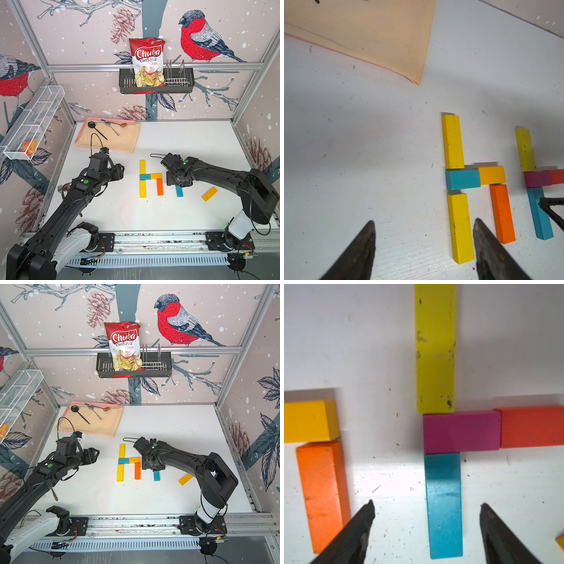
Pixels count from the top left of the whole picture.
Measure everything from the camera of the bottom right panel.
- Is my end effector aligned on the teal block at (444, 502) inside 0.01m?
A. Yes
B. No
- B. No
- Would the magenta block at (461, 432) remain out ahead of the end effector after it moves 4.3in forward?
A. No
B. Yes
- A. No
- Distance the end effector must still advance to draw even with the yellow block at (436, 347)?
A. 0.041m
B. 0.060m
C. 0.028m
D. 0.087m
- B. 0.060m
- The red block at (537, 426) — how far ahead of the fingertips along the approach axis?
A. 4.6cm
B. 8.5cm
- A. 4.6cm
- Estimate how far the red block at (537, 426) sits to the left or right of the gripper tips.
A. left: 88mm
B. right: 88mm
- B. right: 88mm
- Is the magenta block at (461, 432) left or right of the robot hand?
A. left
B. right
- B. right
